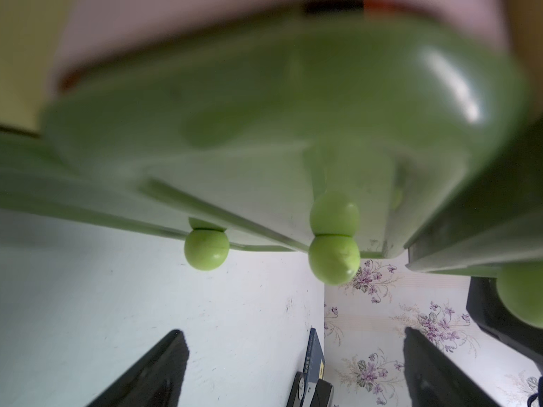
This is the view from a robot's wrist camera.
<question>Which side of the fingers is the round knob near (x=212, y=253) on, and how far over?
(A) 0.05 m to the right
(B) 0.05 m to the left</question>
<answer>(B)</answer>
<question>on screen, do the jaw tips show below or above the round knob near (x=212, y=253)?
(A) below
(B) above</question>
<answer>(A)</answer>
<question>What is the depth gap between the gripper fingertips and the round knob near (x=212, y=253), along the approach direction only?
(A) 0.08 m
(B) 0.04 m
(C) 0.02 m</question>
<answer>(B)</answer>
